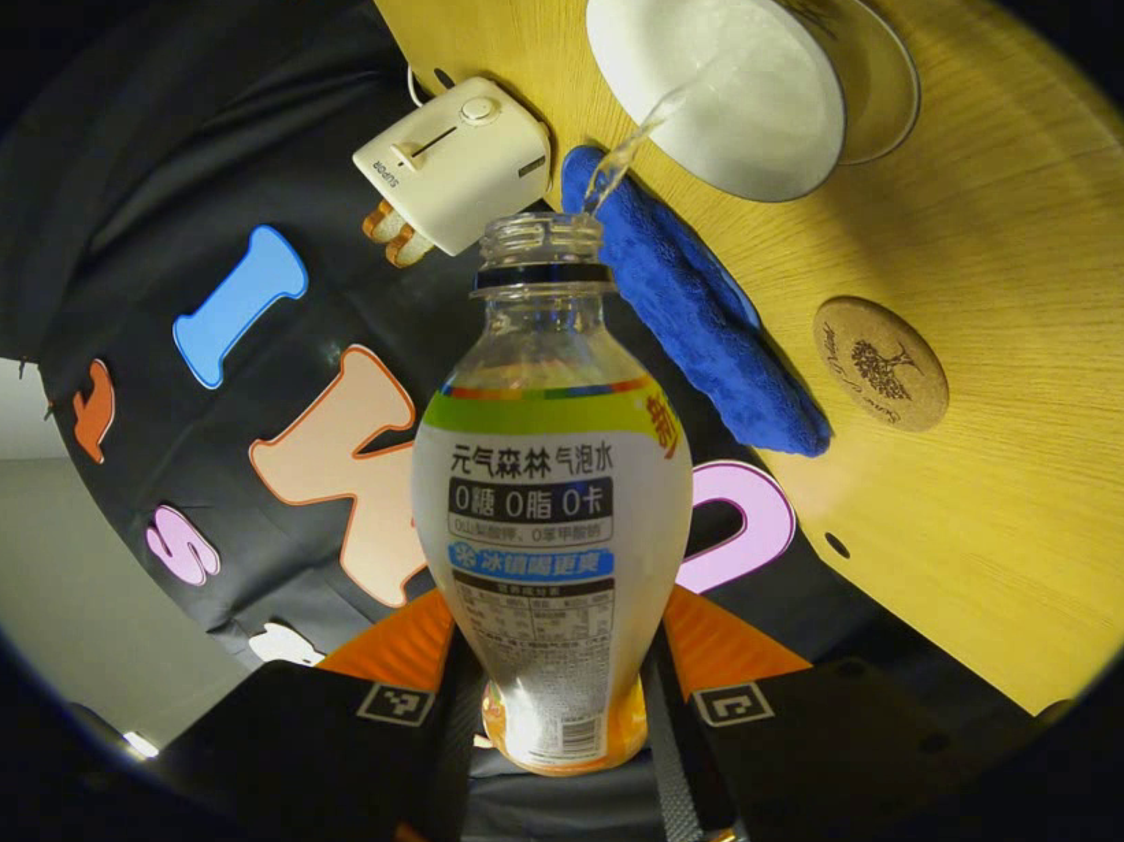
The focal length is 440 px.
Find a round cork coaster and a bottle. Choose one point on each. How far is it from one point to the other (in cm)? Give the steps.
Round cork coaster: pixel (872, 349), depth ≈ 19.2 cm
Bottle: pixel (549, 445), depth ≈ 7.1 cm
Gap across the image ≈ 17.3 cm
Depth gap = 19.2 - 7.1 = 12.1 cm
Total distance = √(gap across the image² + depth gap²) = √(17.3² + 12.1²) = 21.1 cm
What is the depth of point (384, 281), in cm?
54.8
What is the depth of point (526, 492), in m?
0.070
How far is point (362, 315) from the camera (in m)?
0.549
